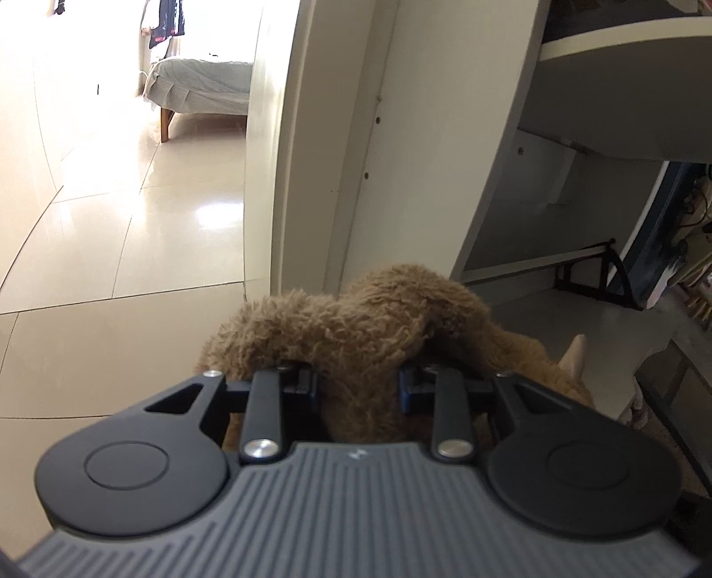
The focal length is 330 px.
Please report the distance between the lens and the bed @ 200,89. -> roughly 139.7 cm
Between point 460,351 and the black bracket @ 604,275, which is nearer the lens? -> point 460,351
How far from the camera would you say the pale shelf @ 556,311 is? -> roughly 51.4 cm
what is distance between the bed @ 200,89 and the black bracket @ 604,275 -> roughly 185.1 cm
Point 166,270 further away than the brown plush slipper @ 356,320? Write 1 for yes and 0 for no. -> 1
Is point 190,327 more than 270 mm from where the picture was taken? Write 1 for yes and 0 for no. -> 1
